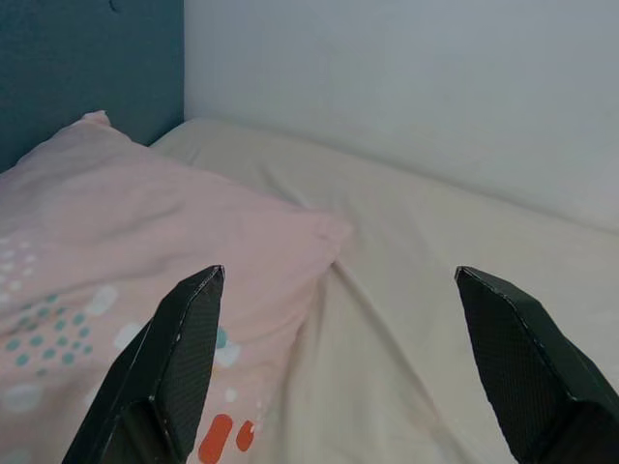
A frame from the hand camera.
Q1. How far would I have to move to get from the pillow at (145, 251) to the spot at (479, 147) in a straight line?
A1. Around 711 mm.

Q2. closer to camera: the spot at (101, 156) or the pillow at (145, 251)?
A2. The pillow at (145, 251).

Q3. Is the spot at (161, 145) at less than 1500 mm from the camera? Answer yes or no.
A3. Yes.

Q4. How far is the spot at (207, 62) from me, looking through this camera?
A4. Around 826 mm.

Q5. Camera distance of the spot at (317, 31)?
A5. Around 764 mm.

